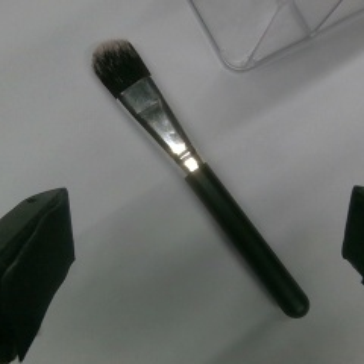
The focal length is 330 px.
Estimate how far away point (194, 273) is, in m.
0.140
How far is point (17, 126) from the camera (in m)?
0.144
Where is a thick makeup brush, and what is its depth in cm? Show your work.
Location: (196, 173)
Edges: (102, 43), (292, 317)
Span in pixels = √((292 - 102)² + (317 - 43)²) = 333 px
True span ≈ 14.3 cm
Depth = focal length · true span / span in pixels = 330 · 14.3 / 333 = 14.2 cm
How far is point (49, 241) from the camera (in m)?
0.082
